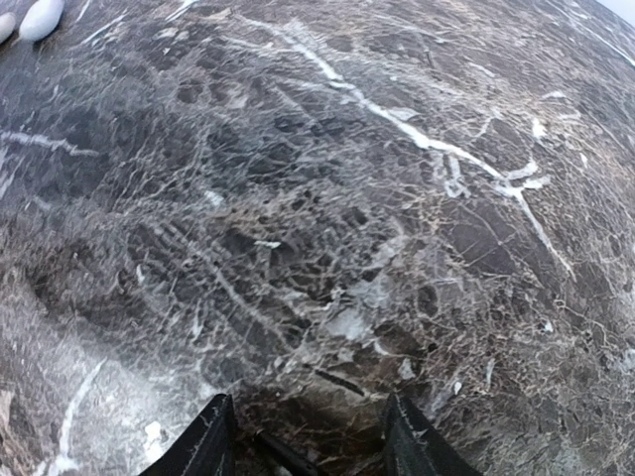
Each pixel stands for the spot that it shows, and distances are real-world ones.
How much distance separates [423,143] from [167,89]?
0.13 metres

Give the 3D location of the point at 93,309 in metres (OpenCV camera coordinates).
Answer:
(-0.082, 0.027, 0.111)

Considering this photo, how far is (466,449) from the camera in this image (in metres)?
0.09

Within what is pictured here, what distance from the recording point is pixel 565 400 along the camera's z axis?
92 mm

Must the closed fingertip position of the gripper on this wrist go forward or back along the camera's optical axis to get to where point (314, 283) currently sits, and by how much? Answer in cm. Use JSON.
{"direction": "forward", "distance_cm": 2.0}

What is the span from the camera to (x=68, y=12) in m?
0.21

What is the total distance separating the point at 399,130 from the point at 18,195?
19.4 cm

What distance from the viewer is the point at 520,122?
14.2cm

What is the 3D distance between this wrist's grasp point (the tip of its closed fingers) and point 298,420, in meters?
0.007

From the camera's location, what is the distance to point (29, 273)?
11.7 centimetres

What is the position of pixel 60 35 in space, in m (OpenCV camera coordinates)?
(-0.208, -0.171, 0.196)

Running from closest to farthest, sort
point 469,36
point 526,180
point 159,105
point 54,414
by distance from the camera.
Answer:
point 54,414 → point 526,180 → point 159,105 → point 469,36

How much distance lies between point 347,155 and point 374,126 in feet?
0.07

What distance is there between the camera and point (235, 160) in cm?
13.4

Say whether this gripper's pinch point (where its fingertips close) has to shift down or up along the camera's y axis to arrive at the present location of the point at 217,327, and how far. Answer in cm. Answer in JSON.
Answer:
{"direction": "up", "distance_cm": 2.2}

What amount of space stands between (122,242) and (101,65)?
134 mm

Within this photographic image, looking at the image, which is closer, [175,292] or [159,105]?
[175,292]

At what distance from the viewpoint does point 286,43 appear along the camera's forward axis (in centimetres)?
16.5

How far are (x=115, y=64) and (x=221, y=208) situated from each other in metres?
0.14

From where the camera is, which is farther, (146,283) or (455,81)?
(455,81)

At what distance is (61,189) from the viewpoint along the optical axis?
133 millimetres

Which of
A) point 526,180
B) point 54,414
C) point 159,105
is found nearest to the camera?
point 54,414

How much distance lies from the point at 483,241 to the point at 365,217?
4.7 centimetres

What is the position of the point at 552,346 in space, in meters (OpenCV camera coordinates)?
(0.092, 0.040, 0.101)

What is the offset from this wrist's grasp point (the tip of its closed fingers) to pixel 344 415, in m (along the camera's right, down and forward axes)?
(0.011, 0.003, 0.003)

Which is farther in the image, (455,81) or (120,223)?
(455,81)

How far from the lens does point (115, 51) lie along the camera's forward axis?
0.17m
